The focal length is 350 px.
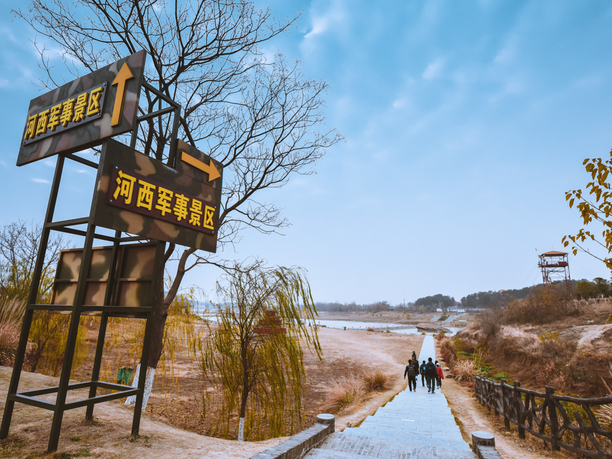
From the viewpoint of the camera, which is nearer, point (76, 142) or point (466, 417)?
point (76, 142)

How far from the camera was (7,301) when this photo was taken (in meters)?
12.5

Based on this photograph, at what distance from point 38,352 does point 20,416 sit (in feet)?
26.1

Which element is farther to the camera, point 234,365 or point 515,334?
point 515,334

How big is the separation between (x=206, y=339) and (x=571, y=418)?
383 inches

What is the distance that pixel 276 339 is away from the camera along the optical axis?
26.5 ft

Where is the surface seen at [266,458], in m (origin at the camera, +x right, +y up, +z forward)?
(-0.45, -2.64, 4.04)

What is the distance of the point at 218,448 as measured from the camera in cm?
499

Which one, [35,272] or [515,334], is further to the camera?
[515,334]

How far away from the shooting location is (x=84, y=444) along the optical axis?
14.3 feet

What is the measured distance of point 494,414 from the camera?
9.47m

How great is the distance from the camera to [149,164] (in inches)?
190

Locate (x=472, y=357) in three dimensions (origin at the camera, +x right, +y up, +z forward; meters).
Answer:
(10.99, -8.44, 22.70)

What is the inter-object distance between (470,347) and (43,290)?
26422 millimetres

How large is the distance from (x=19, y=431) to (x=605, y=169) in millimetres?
7697

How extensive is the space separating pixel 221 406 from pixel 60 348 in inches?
225

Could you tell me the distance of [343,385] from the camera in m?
12.7

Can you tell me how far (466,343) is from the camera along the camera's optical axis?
27444 millimetres

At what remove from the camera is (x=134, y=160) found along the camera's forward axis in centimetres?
465

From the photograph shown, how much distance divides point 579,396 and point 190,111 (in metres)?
15.6

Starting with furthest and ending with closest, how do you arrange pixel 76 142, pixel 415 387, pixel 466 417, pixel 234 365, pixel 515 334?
pixel 515 334, pixel 415 387, pixel 466 417, pixel 234 365, pixel 76 142

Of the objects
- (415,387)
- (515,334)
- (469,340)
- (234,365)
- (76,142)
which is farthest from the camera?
(469,340)

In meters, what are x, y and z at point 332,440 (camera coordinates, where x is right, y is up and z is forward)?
(0.44, -3.43, 5.65)
